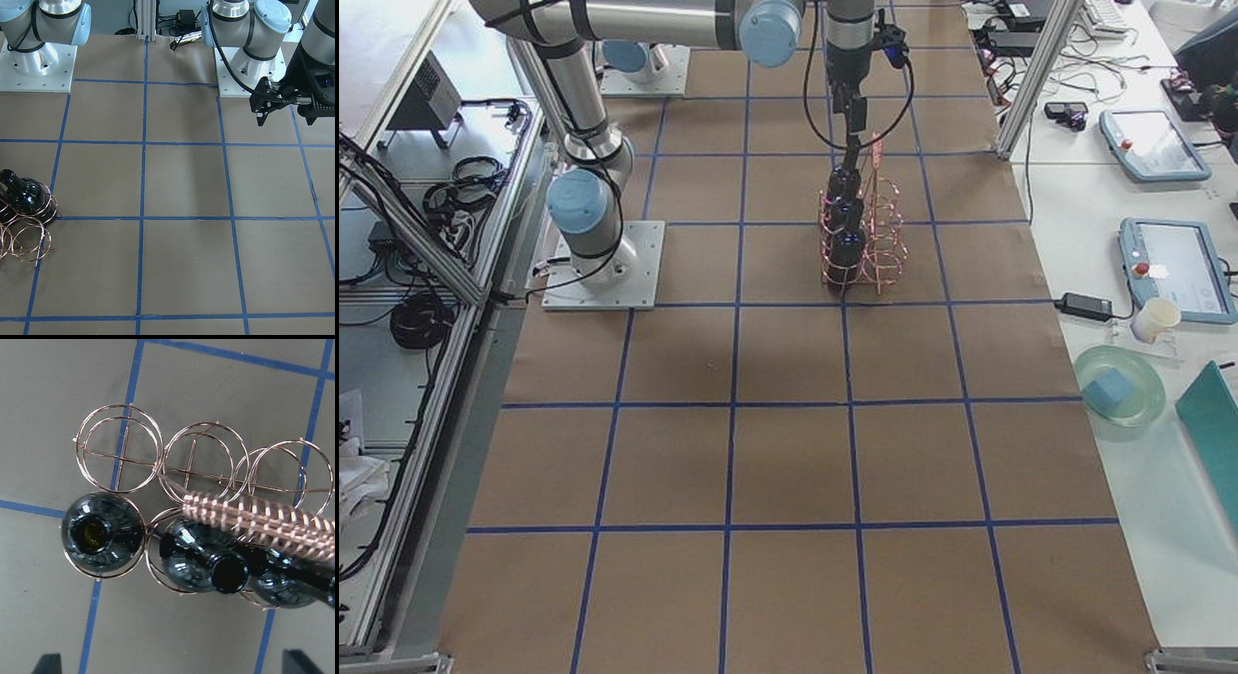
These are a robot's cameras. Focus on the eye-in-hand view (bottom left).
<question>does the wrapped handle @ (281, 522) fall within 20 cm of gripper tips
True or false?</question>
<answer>True</answer>
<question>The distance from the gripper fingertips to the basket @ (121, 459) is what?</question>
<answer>13.4 in</answer>
